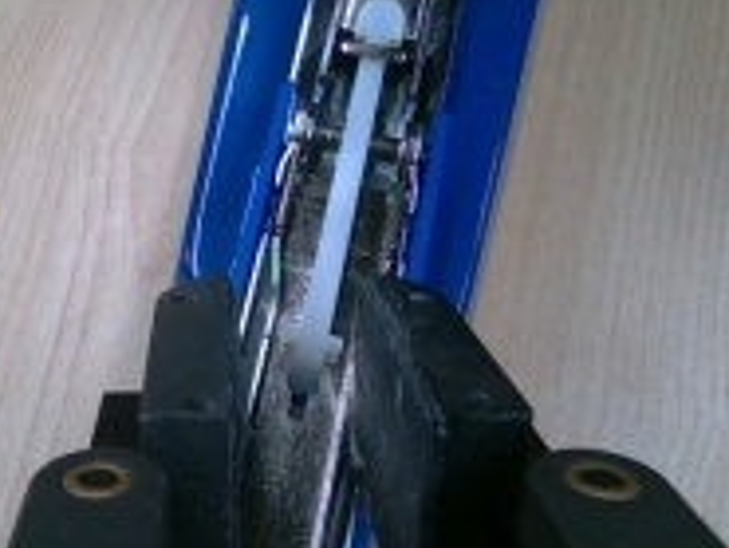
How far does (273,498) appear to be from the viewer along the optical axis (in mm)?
92

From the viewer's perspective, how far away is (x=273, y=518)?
9.1 centimetres

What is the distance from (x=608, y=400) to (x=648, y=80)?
0.064 m

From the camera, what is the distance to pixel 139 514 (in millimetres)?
66

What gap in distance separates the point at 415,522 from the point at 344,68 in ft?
0.251

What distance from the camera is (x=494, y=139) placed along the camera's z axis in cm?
15.5

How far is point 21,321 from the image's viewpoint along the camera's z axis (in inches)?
5.60

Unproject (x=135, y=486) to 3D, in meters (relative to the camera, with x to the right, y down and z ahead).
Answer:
(-0.019, 0.018, 0.069)

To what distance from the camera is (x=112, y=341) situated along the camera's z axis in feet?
0.470

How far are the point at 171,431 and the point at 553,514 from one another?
3.3 centimetres

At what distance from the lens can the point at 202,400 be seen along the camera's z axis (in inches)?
3.05

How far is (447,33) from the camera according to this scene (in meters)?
0.144

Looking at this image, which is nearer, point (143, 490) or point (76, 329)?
point (143, 490)

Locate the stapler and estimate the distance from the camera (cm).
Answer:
(242, 116), 15.0 cm

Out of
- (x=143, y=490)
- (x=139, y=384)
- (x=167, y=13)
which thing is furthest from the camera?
(x=167, y=13)

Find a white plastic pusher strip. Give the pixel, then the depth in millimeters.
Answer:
[336, 199], 104 millimeters

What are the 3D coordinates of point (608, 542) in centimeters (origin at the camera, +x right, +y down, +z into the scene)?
(1.8, 2.1, 6.8)

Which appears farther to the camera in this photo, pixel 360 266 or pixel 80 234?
pixel 80 234

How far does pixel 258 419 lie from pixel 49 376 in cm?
6.1
